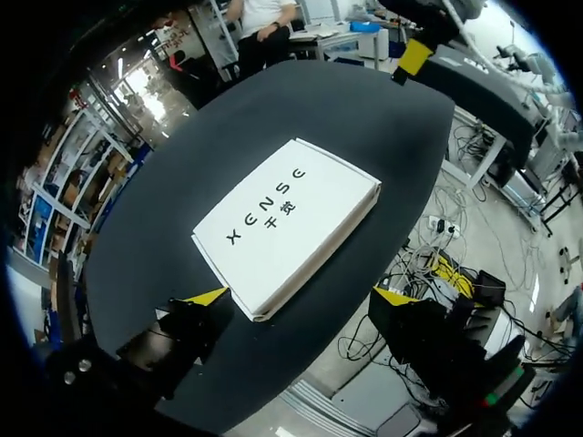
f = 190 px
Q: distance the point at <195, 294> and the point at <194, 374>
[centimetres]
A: 12.7cm
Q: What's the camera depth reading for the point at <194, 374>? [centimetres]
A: 18.0cm
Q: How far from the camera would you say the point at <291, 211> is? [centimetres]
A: 20.4cm
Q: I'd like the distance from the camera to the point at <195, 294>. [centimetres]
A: 23.4cm
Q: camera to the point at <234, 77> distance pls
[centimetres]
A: 144.3cm
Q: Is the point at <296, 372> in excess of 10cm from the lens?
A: yes
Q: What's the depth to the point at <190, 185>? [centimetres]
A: 33.6cm
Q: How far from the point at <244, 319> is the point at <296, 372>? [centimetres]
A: 9.1cm
